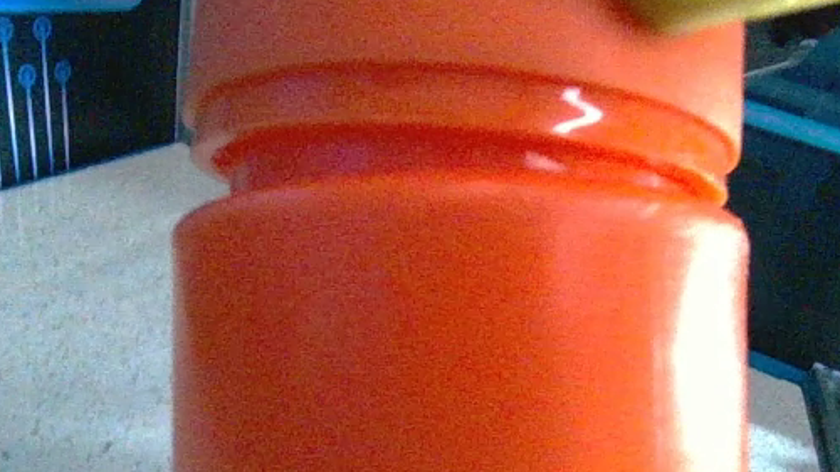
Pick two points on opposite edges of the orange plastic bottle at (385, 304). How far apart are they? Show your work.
True span: about 4.9 cm
Opposite edges: (177, 304), (743, 304)
Span in the image = 743 - 177 = 566 px
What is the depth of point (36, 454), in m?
0.338
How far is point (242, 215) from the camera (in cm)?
5.1
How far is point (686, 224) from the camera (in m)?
0.051
